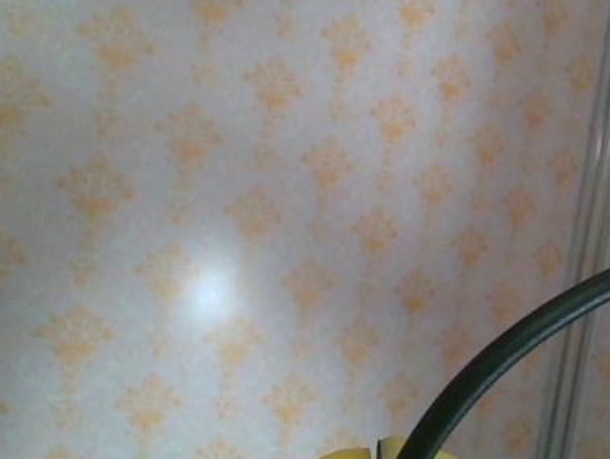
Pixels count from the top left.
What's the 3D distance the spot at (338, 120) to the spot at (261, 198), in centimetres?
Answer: 11.4 centimetres.
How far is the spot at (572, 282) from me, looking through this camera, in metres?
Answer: 0.825 metres.
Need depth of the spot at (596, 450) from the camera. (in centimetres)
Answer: 79.4 centimetres.
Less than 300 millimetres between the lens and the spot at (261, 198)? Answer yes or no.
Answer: No.
